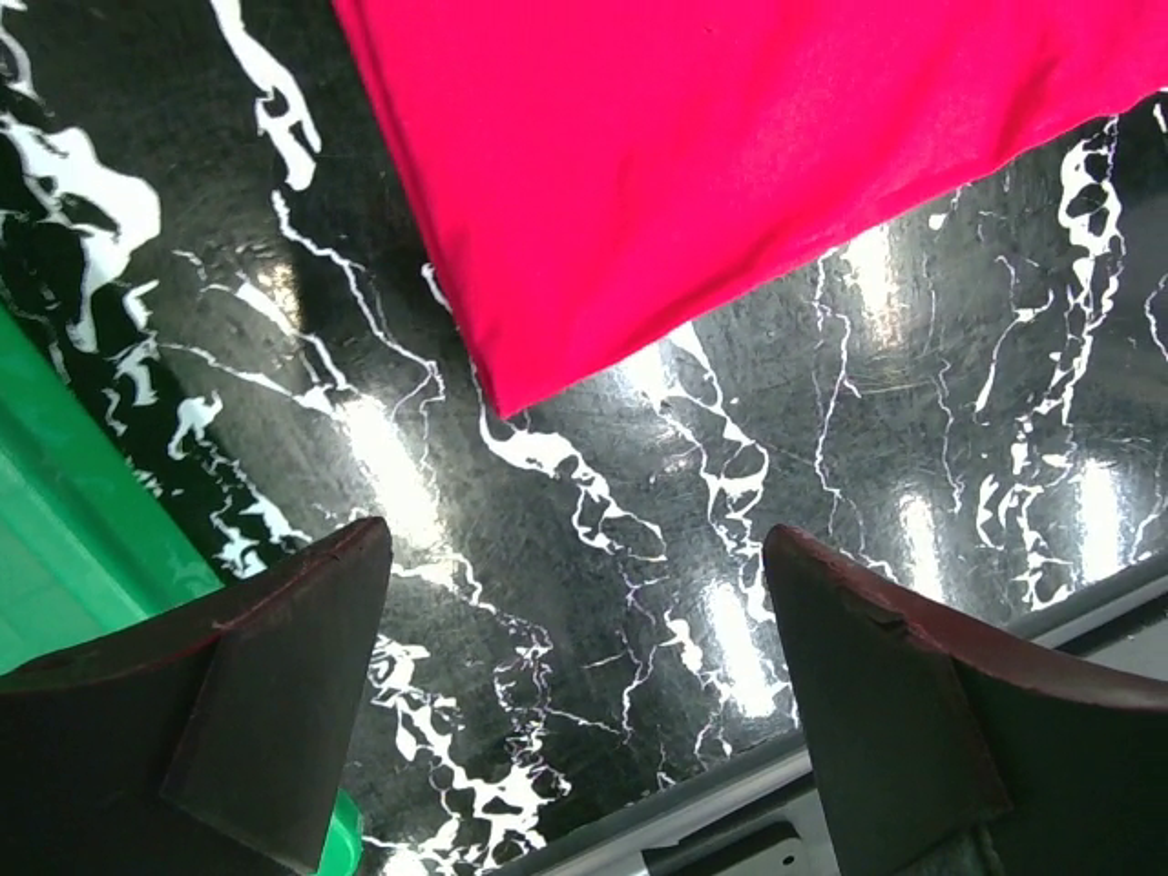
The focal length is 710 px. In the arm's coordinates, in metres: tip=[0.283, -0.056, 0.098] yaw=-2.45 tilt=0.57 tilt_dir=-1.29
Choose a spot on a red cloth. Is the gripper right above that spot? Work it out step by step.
Red cloth: pixel (617, 165)
Spot straight below the gripper: (515, 419)
Offset right in the picture ≈ 0.031 m
Offset up in the picture ≈ 0.075 m
Picture right, in the arm's axes = (cos(yaw), sin(yaw)) = (cos(-2.45), sin(-2.45)) = (-0.770, -0.638)
Picture up, in the arm's axes = (-sin(yaw), cos(yaw)) = (0.638, -0.770)
Move = offset right × picture right + offset up × picture up = 0.031 × (-0.770, -0.638) + 0.075 × (0.638, -0.770) = (0.024, -0.078) m
New position = tip + move = (0.283, -0.056) + (0.024, -0.078) = (0.307, -0.134) m
Length of the move = √(0.024² + (-0.078)²) = 0.082 m
Lined up (within 0.02 m)? 0.082 ≥ 0.02, so no
